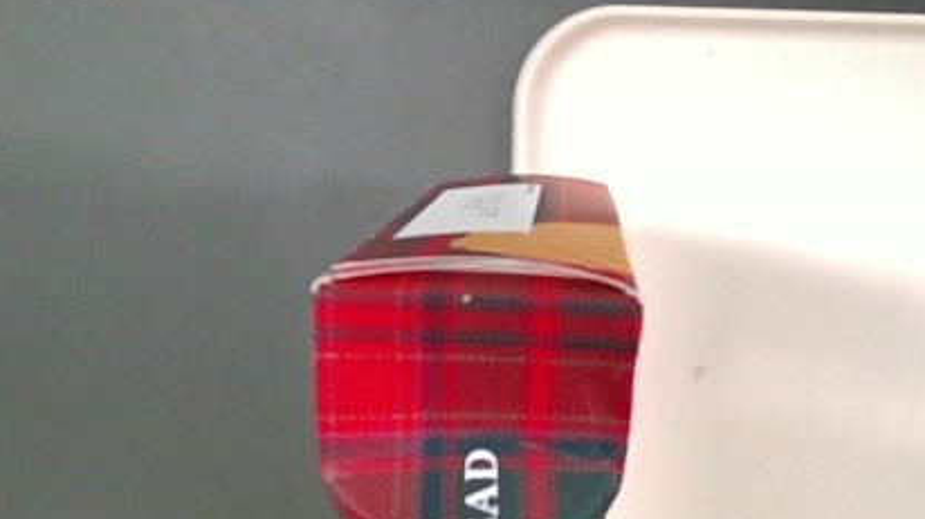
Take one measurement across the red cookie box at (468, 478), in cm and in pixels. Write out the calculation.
True size ≈ 3.6 cm
Opposite edges: (324, 478), (620, 478)
Size in pixels = 620 - 324 = 296 px
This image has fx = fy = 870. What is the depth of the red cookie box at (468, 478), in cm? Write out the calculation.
Distance = focal length * true size / size in pixels = 870 * 3.6 / 296 = 10.6 cm
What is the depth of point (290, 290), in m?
0.328
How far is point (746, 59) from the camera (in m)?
0.300
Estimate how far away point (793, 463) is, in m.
0.322
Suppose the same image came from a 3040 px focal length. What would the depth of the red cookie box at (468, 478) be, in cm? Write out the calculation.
Distance = focal length * true size / size in pixels = 3040 * 3.6 / 296 = 37.0 cm
